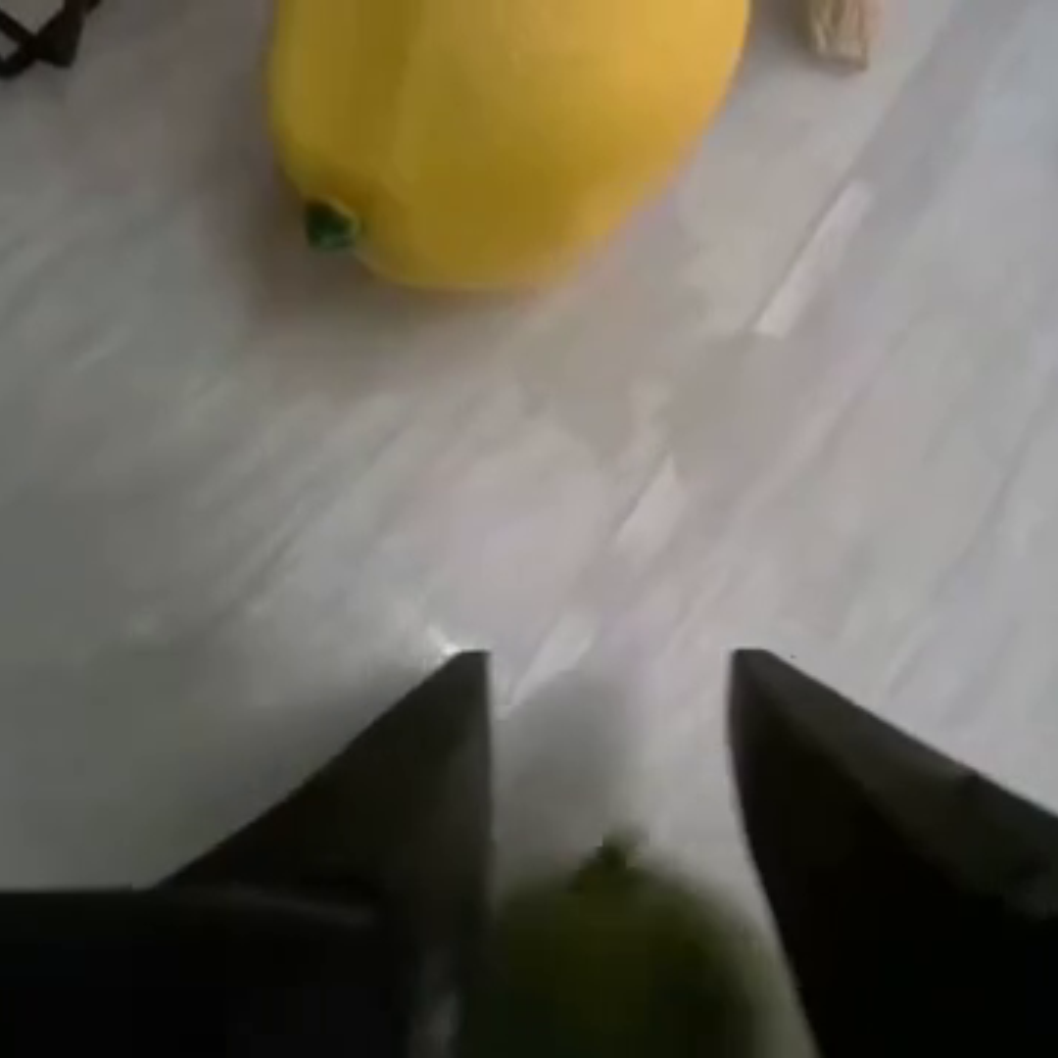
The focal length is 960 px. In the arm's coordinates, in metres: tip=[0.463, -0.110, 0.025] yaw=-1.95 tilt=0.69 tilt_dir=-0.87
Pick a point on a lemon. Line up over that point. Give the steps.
Lemon: pixel (504, 127)
Spot straight below the gripper: (535, 706)
Offset right in the image: about -0.020 m
Offset up in the image: about 0.058 m
Image right, in the arm's axes = (cos(yaw), sin(yaw)) = (cos(-1.95), sin(-1.95)) = (-0.370, -0.929)
Image up, in the arm's axes = (-sin(yaw), cos(yaw)) = (0.929, -0.370)
Move = offset right * image right + offset up * image up = -0.020 * (-0.370, -0.929) + 0.058 * (0.929, -0.370) = (0.061, -0.003) m
New position = tip + move = (0.463, -0.110) + (0.061, -0.003) = (0.524, -0.113) m
Length of the move = sqrt(0.061^2 + (-0.003)^2) = 0.061 m
Already lined up (within 0.02 m)? 0.061 >= 0.02, so no
